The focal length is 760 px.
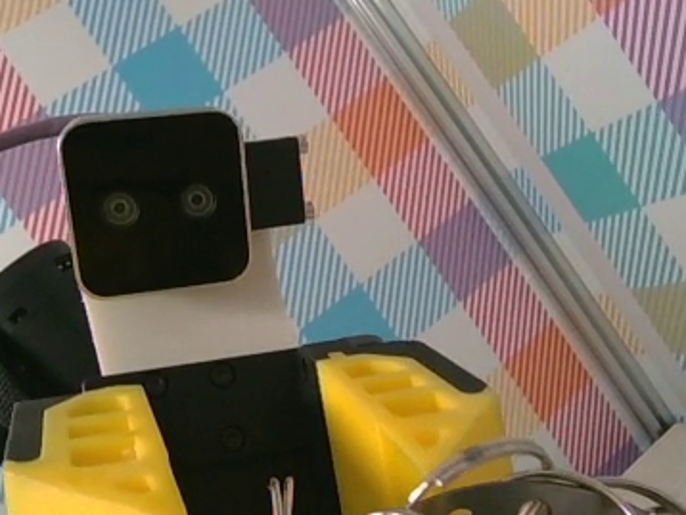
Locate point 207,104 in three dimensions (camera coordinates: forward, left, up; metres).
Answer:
(0.825, 0.149, 0.168)

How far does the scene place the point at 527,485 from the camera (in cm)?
12.1

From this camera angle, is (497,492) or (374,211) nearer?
(497,492)

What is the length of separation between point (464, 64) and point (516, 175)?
0.141 metres

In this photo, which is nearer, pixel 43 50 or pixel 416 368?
pixel 416 368

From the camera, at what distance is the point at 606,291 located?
88.3cm

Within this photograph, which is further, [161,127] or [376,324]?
[376,324]

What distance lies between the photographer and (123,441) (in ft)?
0.412

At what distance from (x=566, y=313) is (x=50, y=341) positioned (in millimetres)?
774

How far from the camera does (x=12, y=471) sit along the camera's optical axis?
10.9 centimetres

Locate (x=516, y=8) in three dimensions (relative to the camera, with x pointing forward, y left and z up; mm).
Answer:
(740, -162, 235)

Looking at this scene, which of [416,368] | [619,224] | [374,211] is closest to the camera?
[416,368]

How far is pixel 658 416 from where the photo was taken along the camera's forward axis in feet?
3.019

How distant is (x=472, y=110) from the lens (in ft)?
2.898

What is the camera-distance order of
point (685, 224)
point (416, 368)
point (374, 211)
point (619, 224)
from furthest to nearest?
point (374, 211), point (619, 224), point (685, 224), point (416, 368)

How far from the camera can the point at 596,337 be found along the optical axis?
0.912 meters

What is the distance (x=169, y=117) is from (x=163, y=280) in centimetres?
3.9

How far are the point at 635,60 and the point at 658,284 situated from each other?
25.3cm

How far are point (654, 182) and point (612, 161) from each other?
0.152 feet

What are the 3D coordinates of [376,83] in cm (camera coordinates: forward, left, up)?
(89.5, -3.7, 20.2)

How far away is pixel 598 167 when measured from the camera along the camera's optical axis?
777 mm

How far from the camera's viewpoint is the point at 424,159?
90.0 centimetres

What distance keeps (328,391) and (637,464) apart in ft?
2.570
